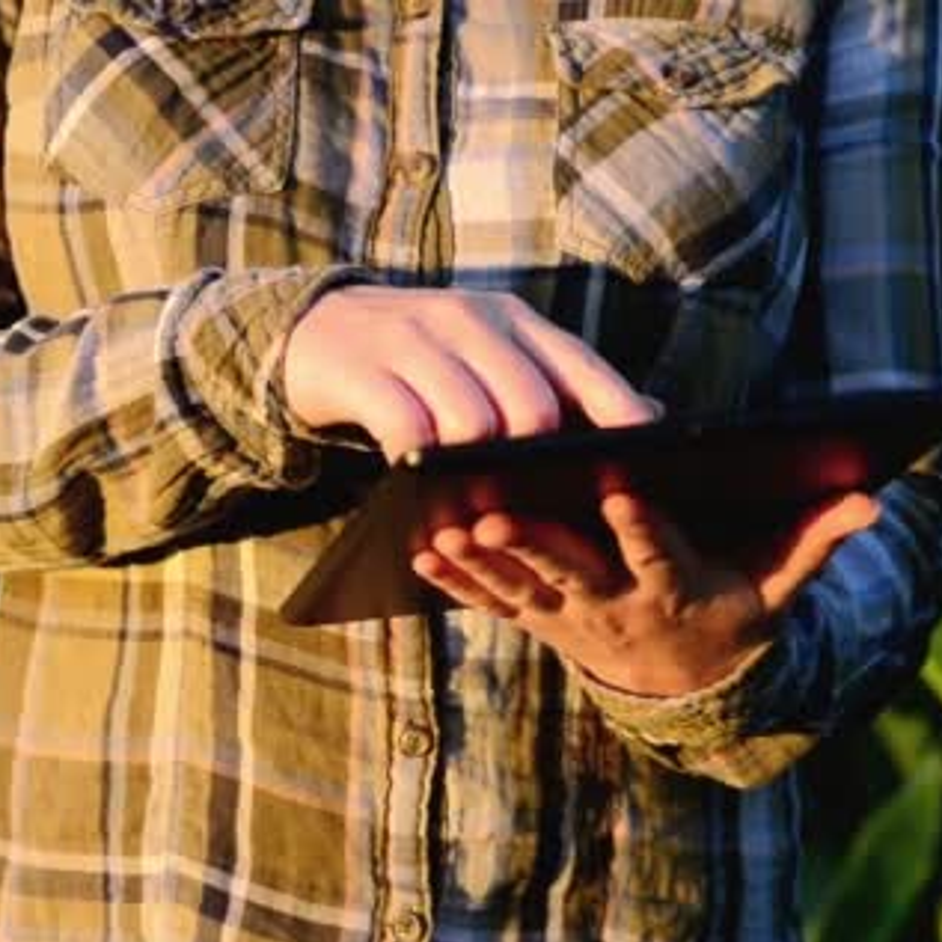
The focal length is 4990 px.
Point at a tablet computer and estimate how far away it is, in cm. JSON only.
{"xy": [643, 459], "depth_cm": 170.3}
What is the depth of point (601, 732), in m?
2.006
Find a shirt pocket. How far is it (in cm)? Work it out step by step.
Position in the image: (676, 147)
Opposite edges: (637, 19), (711, 280)
Span in the image = √((711 − 637)² + (280 − 19)²) = 271 px
Real span ≈ 11.0 cm
Distance from the camera = focal length × real span ÷ span in the image = 4990 × 11.0 ÷ 271 = 202.5 cm
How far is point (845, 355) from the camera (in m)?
2.072
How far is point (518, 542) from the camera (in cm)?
175.2
